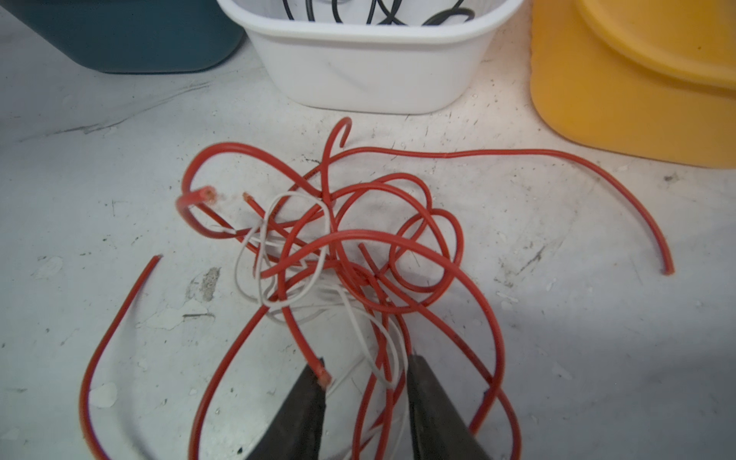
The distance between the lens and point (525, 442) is 11.8 cm.
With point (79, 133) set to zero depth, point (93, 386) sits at -5.4 cm.
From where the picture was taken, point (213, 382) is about 12.6 cm away.
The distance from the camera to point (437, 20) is 19.6 cm.
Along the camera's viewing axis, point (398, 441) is 12.0 cm out.
